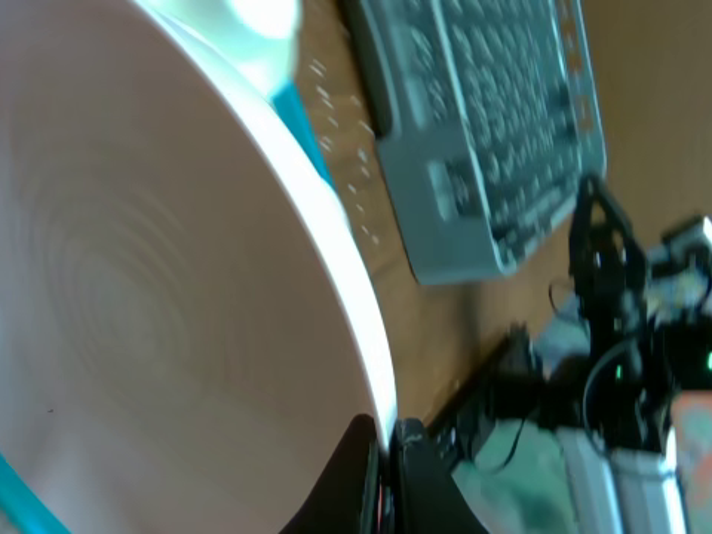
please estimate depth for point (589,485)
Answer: 20.6 in
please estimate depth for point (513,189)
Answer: 25.9 in
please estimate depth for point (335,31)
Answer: 18.5 in
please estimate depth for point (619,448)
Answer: 19.3 in
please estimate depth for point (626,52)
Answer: 33.7 in
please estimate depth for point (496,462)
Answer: 23.9 in
